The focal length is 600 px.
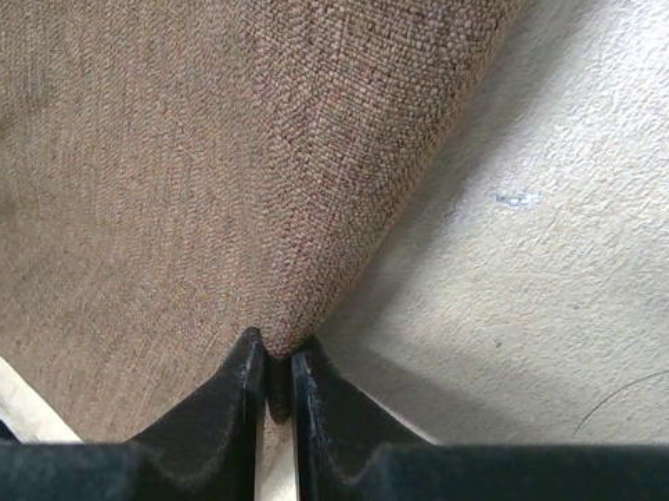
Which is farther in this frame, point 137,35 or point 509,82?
point 137,35

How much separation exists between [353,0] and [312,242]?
44mm

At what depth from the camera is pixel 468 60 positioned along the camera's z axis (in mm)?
99

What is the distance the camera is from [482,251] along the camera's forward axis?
11.9 centimetres

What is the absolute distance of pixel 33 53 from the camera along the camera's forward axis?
159mm

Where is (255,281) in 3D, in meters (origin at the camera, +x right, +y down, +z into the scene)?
(-0.018, 0.007, 0.137)

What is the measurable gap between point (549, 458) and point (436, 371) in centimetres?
10.0

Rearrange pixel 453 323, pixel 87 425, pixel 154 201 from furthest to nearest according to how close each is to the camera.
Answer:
pixel 87 425 > pixel 154 201 > pixel 453 323

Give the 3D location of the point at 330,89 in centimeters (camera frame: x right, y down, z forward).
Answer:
(-0.1, -2.8, 10.5)

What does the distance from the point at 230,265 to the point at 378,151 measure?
0.05m

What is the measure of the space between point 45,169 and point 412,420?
0.419 feet

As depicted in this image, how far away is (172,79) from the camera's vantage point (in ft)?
0.45

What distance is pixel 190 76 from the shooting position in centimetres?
13.4

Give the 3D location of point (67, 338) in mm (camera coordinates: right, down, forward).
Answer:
(-89, 29, 191)

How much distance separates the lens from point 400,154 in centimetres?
10.8

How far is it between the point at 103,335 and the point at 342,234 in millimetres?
102

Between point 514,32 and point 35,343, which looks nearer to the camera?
point 514,32

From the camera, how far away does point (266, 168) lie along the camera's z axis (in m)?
0.12

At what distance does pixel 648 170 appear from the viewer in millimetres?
100

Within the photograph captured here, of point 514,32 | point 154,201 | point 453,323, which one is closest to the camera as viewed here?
point 514,32

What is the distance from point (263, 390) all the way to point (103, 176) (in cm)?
7.8

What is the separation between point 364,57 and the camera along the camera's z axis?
0.10 m
